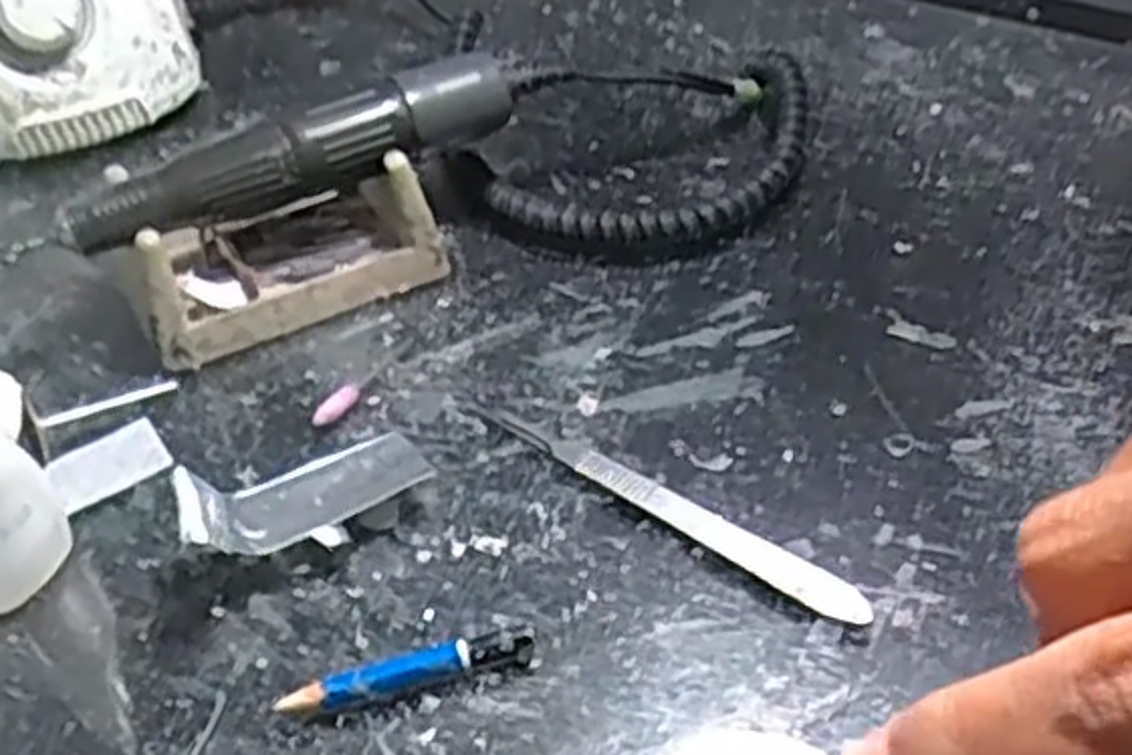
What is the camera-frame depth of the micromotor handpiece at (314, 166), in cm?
40.3
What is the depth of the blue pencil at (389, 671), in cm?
31.3
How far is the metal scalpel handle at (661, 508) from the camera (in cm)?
35.1
